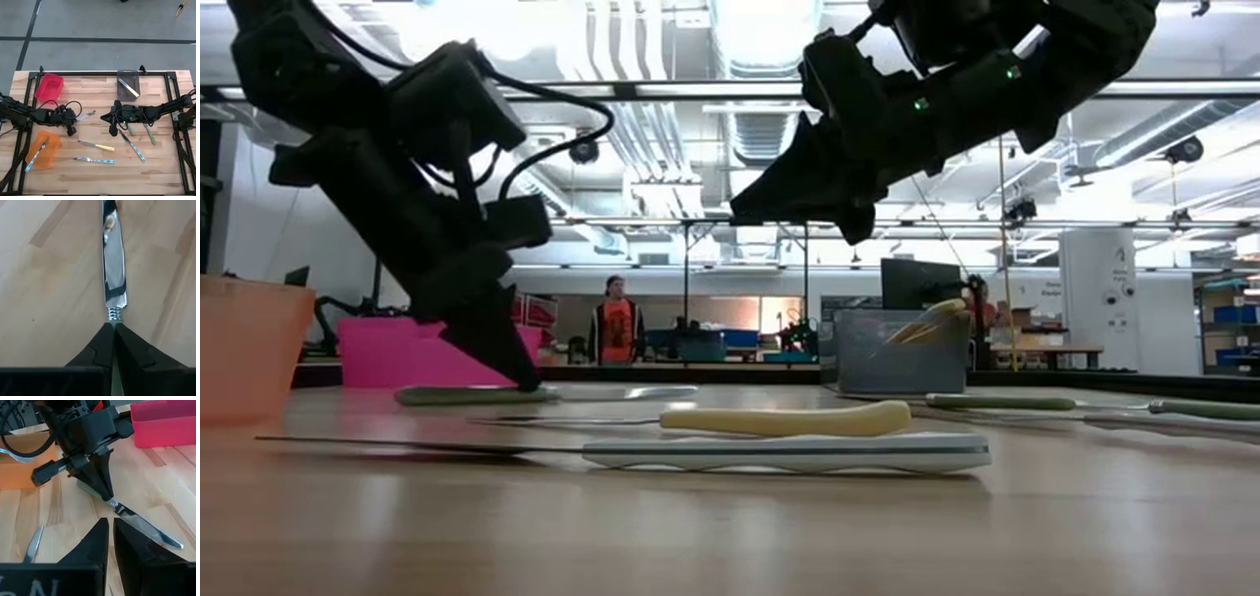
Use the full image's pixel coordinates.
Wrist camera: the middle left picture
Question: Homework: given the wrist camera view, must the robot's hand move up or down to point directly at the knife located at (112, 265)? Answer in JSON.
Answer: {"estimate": "up"}

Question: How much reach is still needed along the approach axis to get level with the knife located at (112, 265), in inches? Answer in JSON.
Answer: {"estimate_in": 1.5}

